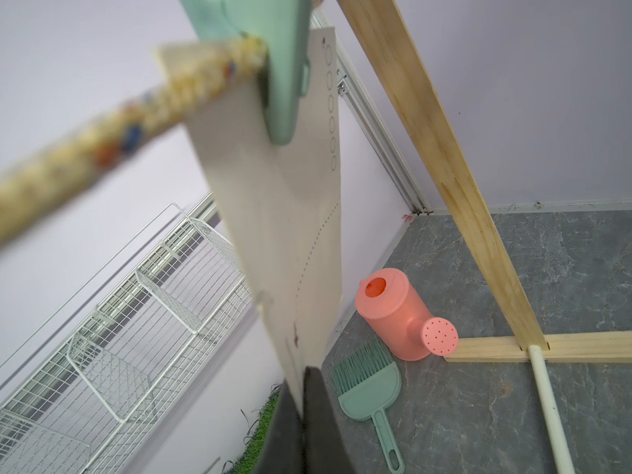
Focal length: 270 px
A string stretched from the point at x=518, y=251 to the point at x=44, y=366 would measure 74.7 centimeters.
The z-distance from the camera to the blurred teal clothespin at x=281, y=74 is 6.4 centimeters.
The picture puts the point at x=557, y=443 at a depth of 29.0 centimeters.
